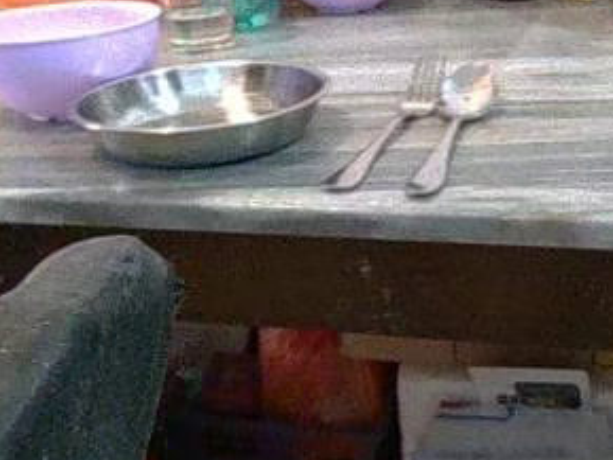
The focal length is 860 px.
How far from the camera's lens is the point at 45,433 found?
2.76 inches

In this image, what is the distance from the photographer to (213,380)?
117.6cm

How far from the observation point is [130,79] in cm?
59.3

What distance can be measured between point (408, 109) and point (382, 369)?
1.960 ft

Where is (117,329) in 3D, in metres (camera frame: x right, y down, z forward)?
(-0.018, 0.010, 0.085)

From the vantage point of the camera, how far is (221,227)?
464 mm

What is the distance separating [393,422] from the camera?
44.50 inches

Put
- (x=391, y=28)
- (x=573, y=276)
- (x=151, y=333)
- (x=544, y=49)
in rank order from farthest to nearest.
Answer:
1. (x=391, y=28)
2. (x=544, y=49)
3. (x=573, y=276)
4. (x=151, y=333)

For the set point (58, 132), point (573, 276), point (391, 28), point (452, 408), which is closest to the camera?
point (573, 276)

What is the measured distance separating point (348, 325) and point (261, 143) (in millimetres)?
115

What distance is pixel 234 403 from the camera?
1.175 meters

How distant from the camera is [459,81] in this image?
567 millimetres

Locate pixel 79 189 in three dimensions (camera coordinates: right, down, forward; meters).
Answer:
(-0.123, -0.022, 0.493)

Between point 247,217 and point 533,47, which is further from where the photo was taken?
point 533,47

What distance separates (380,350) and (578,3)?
46.3 centimetres

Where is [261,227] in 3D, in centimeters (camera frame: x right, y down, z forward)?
(-2.2, -0.1, 45.5)

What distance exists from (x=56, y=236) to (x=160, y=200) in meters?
0.078

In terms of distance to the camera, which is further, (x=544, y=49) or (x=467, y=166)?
(x=544, y=49)

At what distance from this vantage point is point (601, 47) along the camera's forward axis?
27.82 inches

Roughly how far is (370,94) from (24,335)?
1.820 ft

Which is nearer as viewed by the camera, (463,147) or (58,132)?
(463,147)

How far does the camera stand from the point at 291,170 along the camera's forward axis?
0.490 m

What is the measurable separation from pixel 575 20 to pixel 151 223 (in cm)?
51.5
